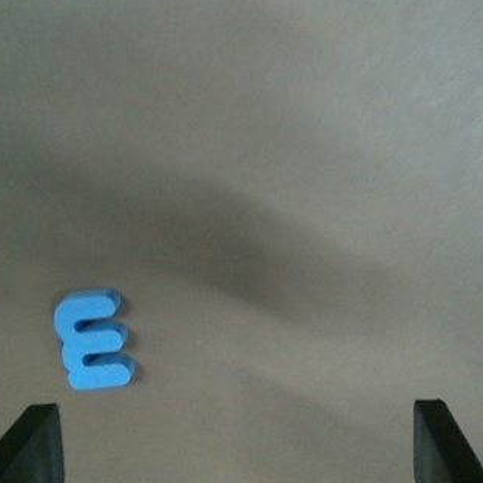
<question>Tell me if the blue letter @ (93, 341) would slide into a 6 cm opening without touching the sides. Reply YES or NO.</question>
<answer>YES</answer>
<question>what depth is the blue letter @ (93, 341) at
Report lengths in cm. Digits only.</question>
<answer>22.0</answer>
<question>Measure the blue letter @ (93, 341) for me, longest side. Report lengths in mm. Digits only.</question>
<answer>38</answer>
